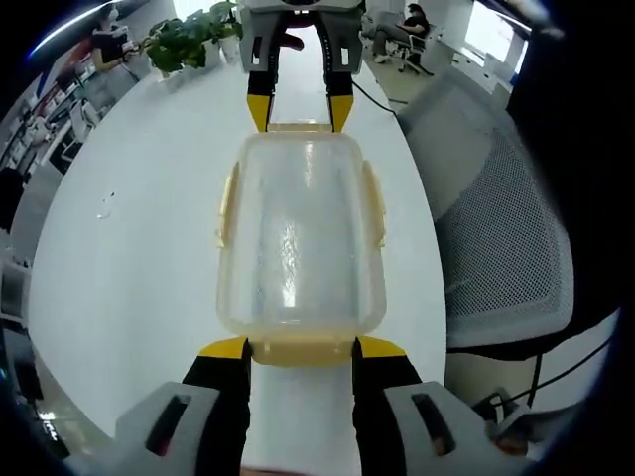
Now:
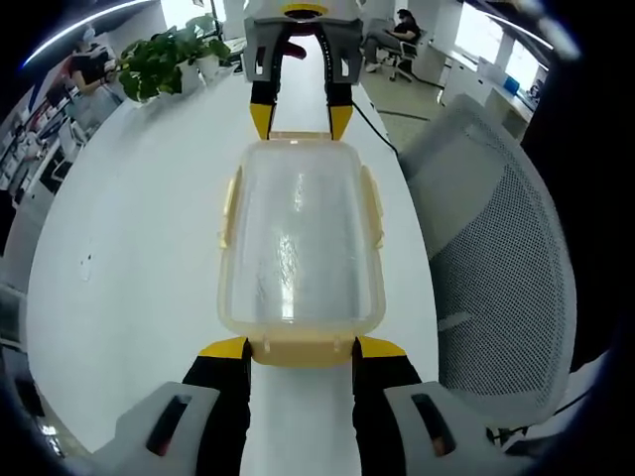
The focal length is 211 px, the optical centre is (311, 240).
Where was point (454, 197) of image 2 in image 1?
[444, 143]
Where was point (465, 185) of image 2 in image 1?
[452, 133]
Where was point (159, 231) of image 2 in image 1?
[188, 163]
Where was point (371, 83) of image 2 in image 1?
[380, 74]
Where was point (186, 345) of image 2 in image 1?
[202, 249]
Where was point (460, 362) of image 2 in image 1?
[462, 282]
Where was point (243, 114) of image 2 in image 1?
hidden
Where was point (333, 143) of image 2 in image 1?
moved
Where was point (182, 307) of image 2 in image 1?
[204, 217]
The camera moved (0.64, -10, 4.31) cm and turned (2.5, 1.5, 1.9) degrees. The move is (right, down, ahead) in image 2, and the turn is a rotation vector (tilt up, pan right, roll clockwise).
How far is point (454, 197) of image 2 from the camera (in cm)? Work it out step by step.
Same point in image 1: (444, 143)
Lens distortion: too large to triangulate
Depth by eye ≈ 25.3 cm
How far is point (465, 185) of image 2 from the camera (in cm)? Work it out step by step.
Same point in image 1: (452, 133)
Lens distortion: too large to triangulate
Depth by eye ≈ 23.4 cm
